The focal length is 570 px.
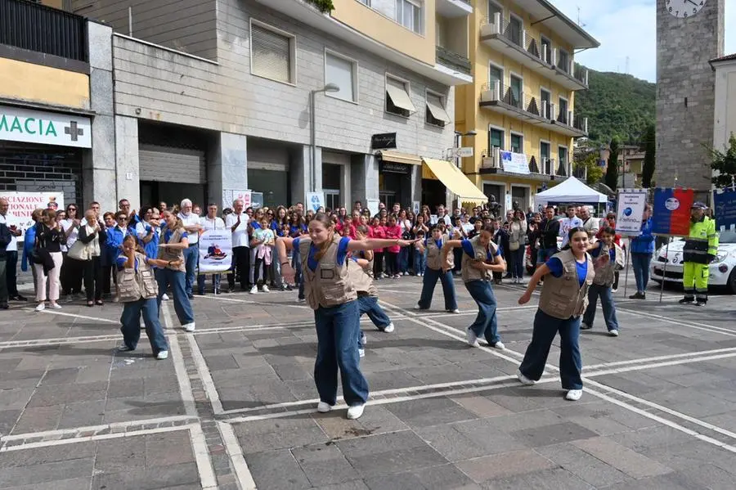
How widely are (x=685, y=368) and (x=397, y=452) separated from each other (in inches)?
166

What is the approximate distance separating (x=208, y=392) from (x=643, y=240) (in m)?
9.53

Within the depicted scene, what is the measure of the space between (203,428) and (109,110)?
10519mm

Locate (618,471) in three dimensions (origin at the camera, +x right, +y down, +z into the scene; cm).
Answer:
(171, 154, 390)

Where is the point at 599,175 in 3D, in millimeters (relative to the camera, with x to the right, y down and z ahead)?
(22274, -6678, 55094)

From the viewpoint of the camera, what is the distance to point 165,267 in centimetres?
768

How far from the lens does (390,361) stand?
6691 millimetres

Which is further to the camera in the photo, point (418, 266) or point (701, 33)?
point (701, 33)

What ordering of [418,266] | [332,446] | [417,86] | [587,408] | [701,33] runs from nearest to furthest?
[332,446] < [587,408] < [418,266] < [417,86] < [701,33]

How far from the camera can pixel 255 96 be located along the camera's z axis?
53.8 ft

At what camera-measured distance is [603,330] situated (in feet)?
28.3

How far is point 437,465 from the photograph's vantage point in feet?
13.1

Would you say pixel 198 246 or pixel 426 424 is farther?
pixel 198 246

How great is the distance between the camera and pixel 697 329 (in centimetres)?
891

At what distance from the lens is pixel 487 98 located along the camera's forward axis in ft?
94.0

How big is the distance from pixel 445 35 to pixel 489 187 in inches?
321

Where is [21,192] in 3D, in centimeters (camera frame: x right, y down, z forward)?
(-696, -105, 1153)

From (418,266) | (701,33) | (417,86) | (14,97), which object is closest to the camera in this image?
(14,97)

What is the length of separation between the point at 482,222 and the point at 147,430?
4994 millimetres

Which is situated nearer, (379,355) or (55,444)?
(55,444)

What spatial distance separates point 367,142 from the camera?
67.9ft

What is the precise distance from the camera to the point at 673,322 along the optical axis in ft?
30.9

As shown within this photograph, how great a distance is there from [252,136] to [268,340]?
33.1 feet
